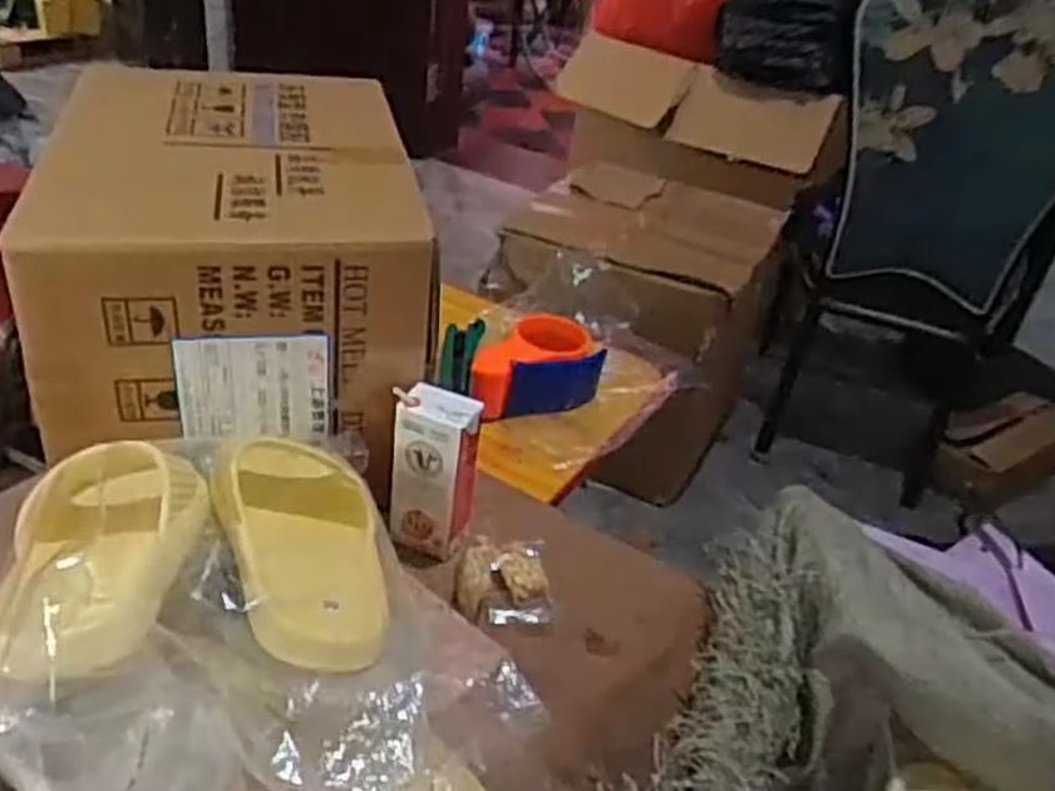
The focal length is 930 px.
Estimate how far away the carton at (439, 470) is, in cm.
70.7
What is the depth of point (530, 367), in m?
0.899
